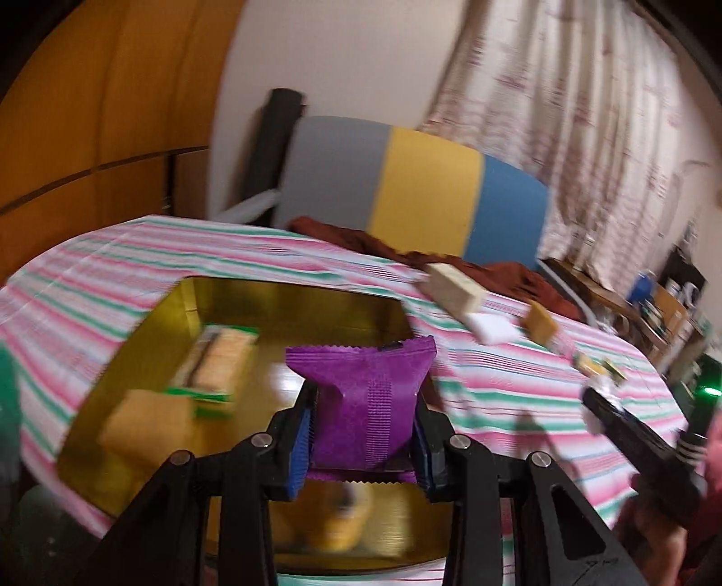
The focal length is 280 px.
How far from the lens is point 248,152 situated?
113.0 cm

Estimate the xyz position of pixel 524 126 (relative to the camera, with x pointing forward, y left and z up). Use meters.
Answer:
(0.915, -0.788, 0.897)

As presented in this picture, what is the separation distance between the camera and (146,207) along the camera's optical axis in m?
0.78

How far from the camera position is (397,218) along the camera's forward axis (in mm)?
992

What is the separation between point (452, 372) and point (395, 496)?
0.558 feet

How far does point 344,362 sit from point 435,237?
1.02 metres

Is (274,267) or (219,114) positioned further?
(219,114)

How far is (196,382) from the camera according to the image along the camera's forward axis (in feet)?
0.68

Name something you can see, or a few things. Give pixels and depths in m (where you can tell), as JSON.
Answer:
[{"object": "tan block", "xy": [144, 423], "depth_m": 0.142}, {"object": "green-edged biscuit pack", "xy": [216, 365], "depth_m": 0.228}, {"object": "purple packet", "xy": [366, 401], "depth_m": 0.088}, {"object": "gold tray", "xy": [289, 301], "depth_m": 0.321}, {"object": "striped cloth", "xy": [113, 261]}]

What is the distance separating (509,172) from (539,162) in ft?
0.96

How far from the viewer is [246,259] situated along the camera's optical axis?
0.45 meters

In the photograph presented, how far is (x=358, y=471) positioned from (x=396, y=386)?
35 mm

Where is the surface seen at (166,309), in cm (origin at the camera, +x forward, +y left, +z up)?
(25.2, 21.2, 0.6)

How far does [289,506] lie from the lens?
156 mm

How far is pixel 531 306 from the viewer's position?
1.500 ft

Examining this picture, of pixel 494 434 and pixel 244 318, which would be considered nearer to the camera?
pixel 494 434

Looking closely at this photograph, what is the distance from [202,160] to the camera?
1.05 meters

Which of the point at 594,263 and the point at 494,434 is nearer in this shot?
the point at 494,434
